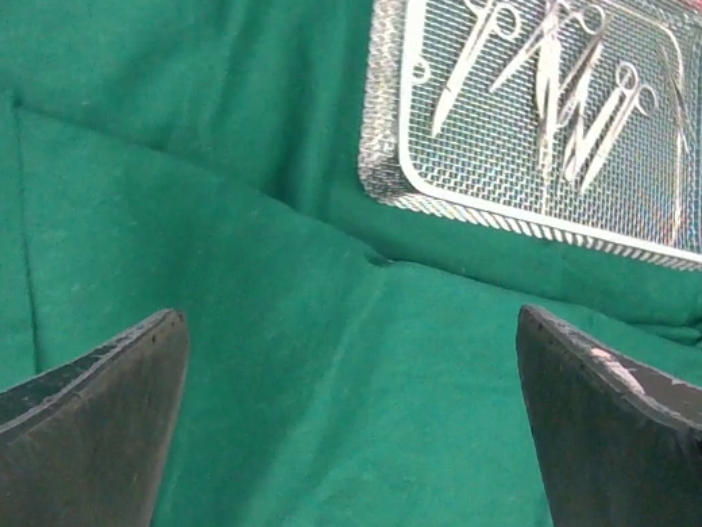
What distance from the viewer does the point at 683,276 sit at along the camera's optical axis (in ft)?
1.69

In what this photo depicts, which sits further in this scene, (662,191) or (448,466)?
(662,191)

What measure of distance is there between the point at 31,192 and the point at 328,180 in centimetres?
16.8

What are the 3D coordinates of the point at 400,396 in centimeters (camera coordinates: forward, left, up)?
(38.6, -3.2, -8.7)

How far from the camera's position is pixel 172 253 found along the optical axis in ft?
1.04

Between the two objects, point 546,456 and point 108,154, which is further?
point 108,154

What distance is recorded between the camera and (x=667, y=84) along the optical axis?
525mm

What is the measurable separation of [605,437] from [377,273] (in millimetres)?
222

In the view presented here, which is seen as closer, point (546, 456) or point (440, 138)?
point (546, 456)

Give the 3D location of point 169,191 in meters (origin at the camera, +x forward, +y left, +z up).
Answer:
(0.315, 0.098, 0.039)

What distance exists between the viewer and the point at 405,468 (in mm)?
388

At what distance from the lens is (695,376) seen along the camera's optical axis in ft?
1.62

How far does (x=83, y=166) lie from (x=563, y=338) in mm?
273

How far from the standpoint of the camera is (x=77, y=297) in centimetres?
30.7

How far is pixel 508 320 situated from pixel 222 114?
0.24 metres

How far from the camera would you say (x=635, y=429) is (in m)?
0.09

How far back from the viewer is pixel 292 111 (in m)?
0.36

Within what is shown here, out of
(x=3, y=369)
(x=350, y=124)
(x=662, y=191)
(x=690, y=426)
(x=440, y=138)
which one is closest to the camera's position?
(x=690, y=426)

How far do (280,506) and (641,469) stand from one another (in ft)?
0.91

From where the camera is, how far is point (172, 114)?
333mm

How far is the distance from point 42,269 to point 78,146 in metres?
0.07

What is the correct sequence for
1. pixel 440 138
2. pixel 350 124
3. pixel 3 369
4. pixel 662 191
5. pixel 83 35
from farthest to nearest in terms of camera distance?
pixel 662 191
pixel 440 138
pixel 350 124
pixel 83 35
pixel 3 369

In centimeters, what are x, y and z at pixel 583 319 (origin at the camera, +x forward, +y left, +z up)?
(43.1, -17.3, -4.1)
